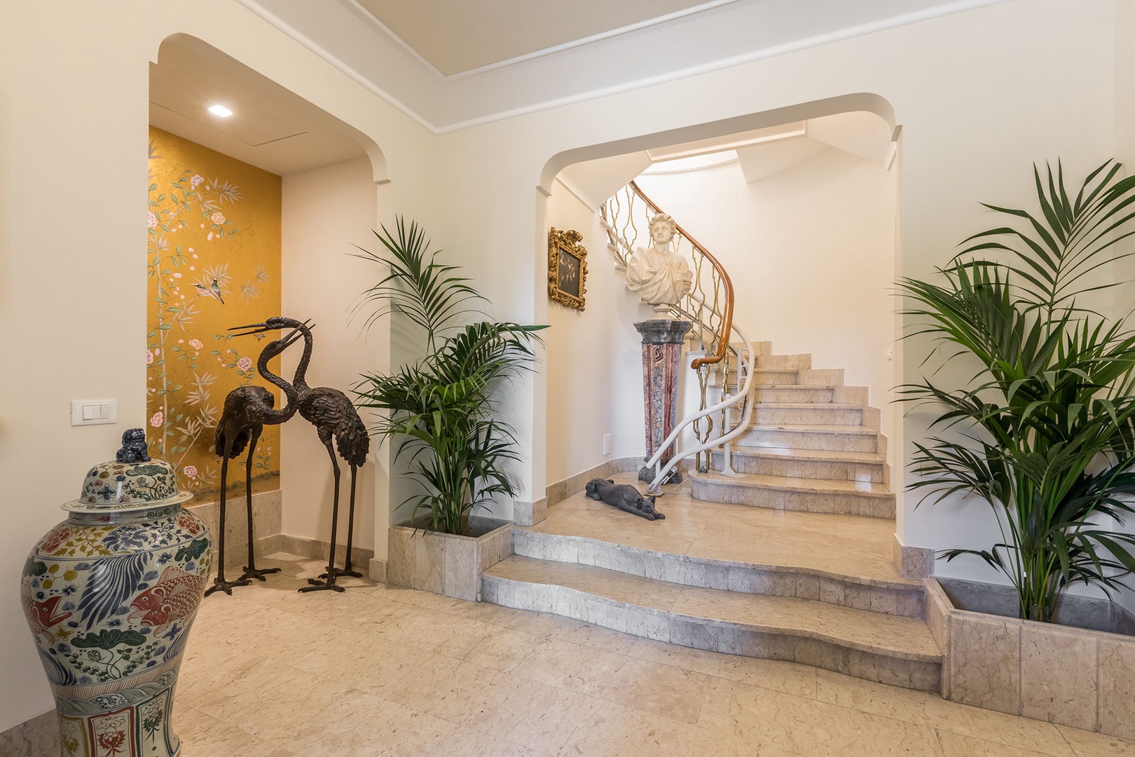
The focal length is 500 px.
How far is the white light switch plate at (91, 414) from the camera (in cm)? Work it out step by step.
Edge pixels: (71, 413), (117, 412)
Real size: about 16.0 cm
Size in the image = sqrt((117 - 71)^2 + (413 - 412)^2) = 46 px
Distance = focal length * real size / size in the image = 500 * 16.0 / 46 = 173.9 cm
